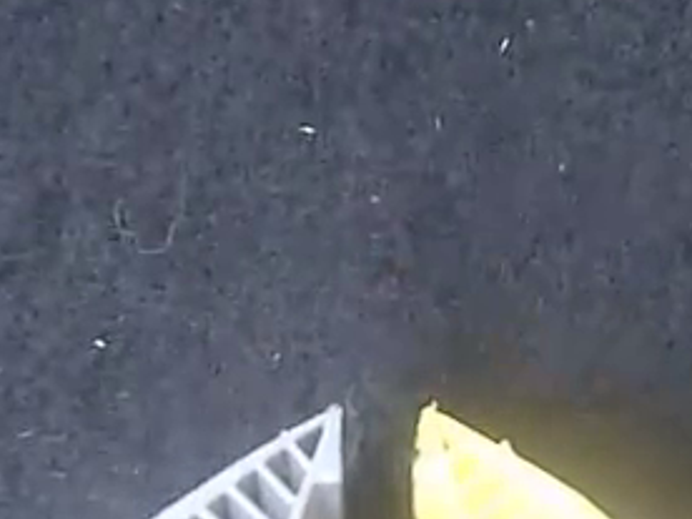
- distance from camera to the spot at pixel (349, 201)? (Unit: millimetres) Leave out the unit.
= 139
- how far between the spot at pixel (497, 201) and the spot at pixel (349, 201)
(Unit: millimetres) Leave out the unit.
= 18
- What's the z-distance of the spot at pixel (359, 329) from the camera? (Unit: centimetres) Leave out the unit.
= 13.8
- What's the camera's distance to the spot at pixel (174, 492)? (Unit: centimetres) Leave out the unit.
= 13.8
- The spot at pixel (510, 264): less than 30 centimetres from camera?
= Yes.
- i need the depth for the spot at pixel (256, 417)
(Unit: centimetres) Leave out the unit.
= 13.8
